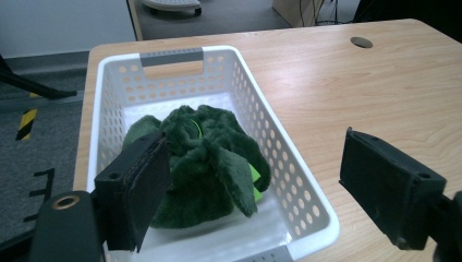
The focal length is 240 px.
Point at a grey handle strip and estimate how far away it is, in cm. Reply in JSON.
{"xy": [163, 57], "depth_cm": 30.0}
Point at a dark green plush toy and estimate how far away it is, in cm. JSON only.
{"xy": [220, 173], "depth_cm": 17.8}
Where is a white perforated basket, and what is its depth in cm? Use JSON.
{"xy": [292, 228], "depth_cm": 23.2}
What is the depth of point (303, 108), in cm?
36.2
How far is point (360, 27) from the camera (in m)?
0.564
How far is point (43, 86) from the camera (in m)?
1.097
